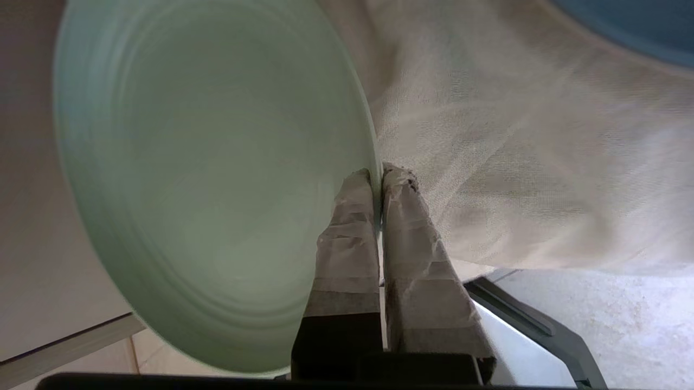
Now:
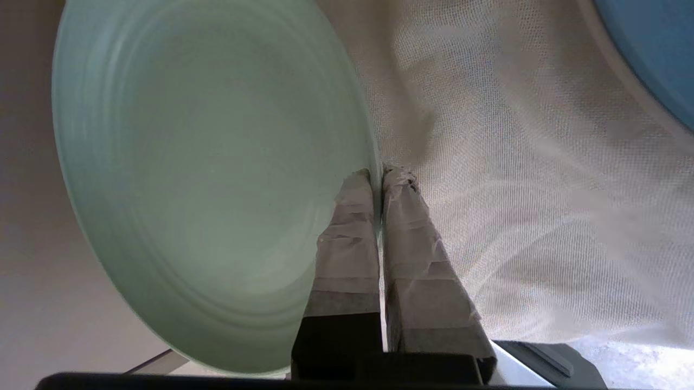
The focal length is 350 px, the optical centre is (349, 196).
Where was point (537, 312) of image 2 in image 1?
[496, 223]
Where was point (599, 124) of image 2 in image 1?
[525, 40]
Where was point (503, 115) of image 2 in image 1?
[454, 42]
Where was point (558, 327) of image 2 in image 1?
[516, 239]
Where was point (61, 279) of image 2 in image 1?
[75, 230]
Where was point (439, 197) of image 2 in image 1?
[407, 121]
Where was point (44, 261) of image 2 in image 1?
[59, 212]
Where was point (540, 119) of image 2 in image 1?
[481, 42]
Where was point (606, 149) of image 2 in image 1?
[532, 60]
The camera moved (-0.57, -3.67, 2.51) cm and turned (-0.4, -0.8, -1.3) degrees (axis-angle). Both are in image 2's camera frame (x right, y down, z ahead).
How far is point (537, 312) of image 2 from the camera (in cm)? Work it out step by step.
Same point in image 1: (496, 223)
Lens distortion: small
With the camera's turn undone = (496, 223) rotated by (0.4, 0.8, 1.3) degrees = (501, 224)
Shift in y = 224 - 312 = -88 px
Pixels from centre = 224 - 196 = 28 px
Depth = (focal length · move down - pixels from centre · move ahead) / shift = (350 · (-3.67) - 28 · 2.51) / (-88) = (-1284.5 - 70.28) / (-88) = -1354.78 / (-88) = 15.4 cm
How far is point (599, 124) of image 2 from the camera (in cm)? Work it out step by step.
Same point in image 1: (525, 40)
Lens distortion: small
With the camera's turn undone = (525, 40) rotated by (0.4, 0.8, 1.3) degrees = (535, 40)
Shift in y = 40 - 124 = -84 px
Pixels from centre = 40 - 196 = -156 px
Depth = (focal length · move down - pixels from centre · move ahead) / shift = (350 · (-3.67) - (-156) · 2.51) / (-84) = (-1284.5 - (-391.56)) / (-84) = -892.94 / (-84) = 10.6 cm
